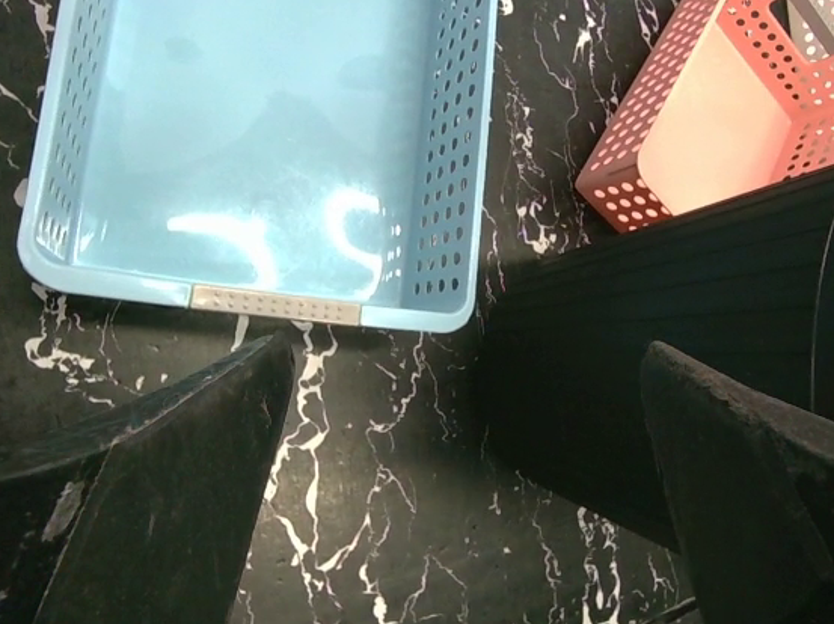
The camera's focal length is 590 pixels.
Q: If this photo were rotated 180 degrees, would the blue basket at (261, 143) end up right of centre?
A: Yes.
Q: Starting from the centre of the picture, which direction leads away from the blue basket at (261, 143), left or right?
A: Right.
